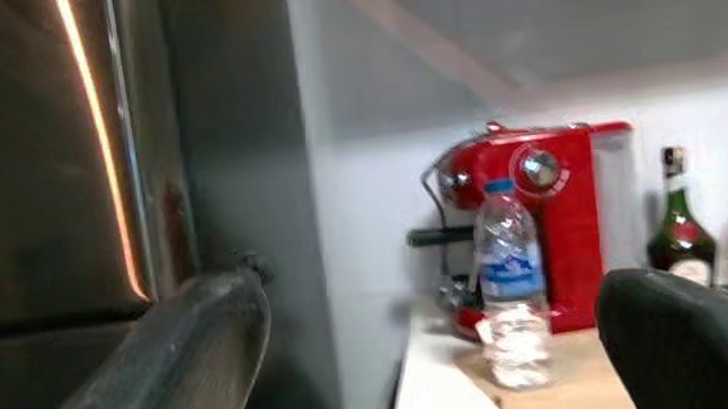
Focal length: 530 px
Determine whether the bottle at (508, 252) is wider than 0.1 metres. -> No.
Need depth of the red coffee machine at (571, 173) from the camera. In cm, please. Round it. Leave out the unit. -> 68
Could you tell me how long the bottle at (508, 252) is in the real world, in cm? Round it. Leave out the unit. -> 20
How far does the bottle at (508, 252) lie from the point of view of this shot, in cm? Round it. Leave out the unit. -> 52
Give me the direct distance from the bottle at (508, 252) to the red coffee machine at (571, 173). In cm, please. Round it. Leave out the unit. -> 22
